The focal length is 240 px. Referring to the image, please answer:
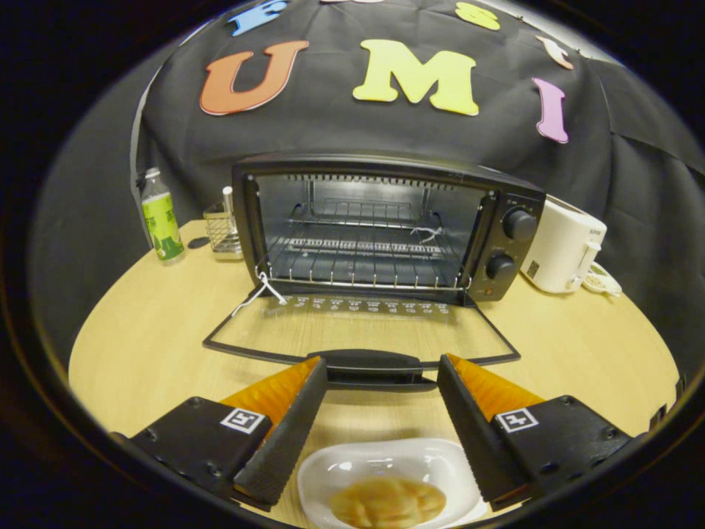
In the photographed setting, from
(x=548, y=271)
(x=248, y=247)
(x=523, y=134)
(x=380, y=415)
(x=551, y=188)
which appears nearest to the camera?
(x=380, y=415)

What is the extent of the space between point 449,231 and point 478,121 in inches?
17.72

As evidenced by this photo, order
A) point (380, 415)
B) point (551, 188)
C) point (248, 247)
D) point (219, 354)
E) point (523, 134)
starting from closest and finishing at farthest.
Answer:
point (380, 415)
point (219, 354)
point (248, 247)
point (523, 134)
point (551, 188)

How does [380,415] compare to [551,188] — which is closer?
[380,415]

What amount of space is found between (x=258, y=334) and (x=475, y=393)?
224mm

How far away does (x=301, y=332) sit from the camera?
245 millimetres

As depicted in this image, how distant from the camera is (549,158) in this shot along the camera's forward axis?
464mm

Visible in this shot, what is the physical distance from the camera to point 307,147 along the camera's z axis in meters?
0.481

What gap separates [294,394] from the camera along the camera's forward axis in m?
0.097

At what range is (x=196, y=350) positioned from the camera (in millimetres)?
205

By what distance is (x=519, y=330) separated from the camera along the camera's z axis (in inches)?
9.27

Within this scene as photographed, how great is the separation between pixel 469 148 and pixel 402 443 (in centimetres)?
66.8

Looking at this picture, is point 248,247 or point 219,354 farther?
point 248,247

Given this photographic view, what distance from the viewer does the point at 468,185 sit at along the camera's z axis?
0.187 meters

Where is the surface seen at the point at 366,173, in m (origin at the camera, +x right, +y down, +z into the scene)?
(0.010, -0.090, 0.191)

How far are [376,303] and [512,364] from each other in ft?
0.615

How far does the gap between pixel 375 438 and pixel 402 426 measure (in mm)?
26

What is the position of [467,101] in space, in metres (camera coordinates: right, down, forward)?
(0.279, -0.502, 0.416)

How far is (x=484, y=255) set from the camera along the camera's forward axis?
8.71 inches

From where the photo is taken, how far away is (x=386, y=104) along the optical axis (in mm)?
436

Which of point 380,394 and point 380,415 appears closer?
point 380,415

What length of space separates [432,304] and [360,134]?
458mm

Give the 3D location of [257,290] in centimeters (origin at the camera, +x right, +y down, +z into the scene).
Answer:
(-12.1, 3.7, 28.0)
